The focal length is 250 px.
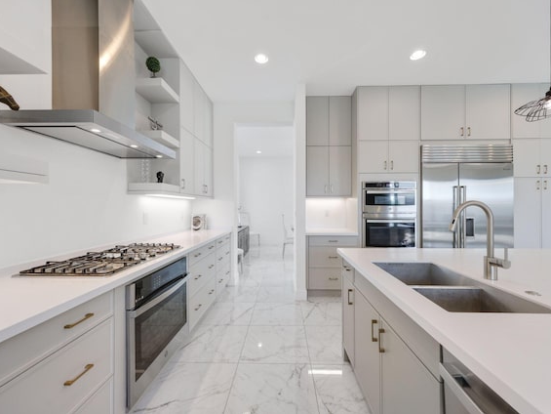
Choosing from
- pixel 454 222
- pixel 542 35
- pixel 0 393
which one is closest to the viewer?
pixel 0 393

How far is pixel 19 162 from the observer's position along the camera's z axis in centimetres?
100

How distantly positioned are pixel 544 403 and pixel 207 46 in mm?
3180

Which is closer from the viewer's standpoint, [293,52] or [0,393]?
[0,393]

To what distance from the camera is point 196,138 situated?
3.22 metres

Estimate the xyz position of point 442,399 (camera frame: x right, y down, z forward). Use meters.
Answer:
(0.51, 0.59, 0.75)

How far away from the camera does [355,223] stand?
354 centimetres

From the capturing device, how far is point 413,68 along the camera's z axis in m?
2.99

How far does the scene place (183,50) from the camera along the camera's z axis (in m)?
2.65

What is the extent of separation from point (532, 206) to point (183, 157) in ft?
15.0

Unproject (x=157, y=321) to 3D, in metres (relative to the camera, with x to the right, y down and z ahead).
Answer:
(-0.79, 0.77, 1.66)

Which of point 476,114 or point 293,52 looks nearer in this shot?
point 293,52

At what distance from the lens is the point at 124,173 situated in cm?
228

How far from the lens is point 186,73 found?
2937mm

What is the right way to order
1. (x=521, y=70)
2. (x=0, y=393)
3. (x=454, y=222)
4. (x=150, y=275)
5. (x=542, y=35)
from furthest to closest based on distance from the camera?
(x=521, y=70)
(x=542, y=35)
(x=150, y=275)
(x=454, y=222)
(x=0, y=393)

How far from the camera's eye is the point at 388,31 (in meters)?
2.37

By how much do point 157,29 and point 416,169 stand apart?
341cm

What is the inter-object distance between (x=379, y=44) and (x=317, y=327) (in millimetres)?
3008

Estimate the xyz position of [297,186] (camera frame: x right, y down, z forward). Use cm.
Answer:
(31, -28, 335)

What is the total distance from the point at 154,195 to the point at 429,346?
270cm

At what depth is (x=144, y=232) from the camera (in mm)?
2597

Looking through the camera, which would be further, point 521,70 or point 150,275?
point 521,70

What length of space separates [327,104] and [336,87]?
303 mm
